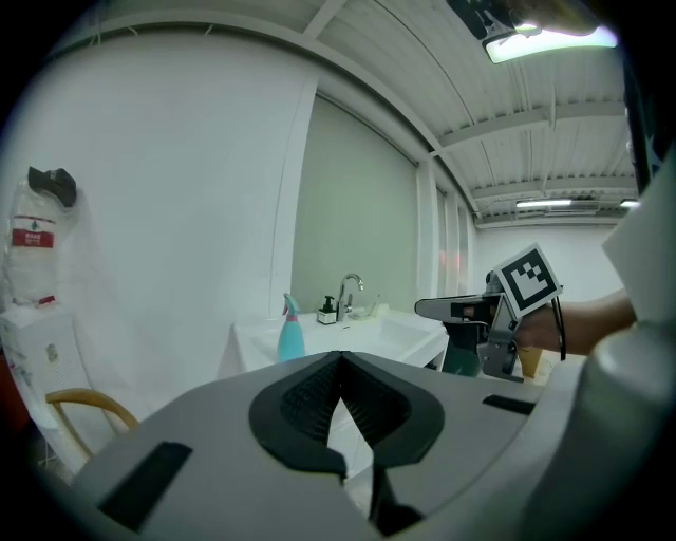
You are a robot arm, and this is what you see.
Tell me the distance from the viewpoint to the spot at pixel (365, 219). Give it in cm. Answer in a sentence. The camera sees the spot at pixel (365, 219) at a depth of 126.2 cm.
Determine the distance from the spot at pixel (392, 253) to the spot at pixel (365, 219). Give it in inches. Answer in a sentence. The distance from the spot at pixel (392, 253) to the spot at pixel (365, 219) is 17.7 in.
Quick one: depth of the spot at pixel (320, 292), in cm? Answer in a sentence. The camera sees the spot at pixel (320, 292) at a depth of 101.6 cm.
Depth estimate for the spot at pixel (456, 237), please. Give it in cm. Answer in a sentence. The z-distance from the camera to the spot at pixel (456, 237) is 241.2 cm.
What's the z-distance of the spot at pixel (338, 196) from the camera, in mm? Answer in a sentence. The z-distance from the camera to the spot at pixel (338, 196) is 1089 mm.
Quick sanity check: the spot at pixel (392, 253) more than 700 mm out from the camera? yes
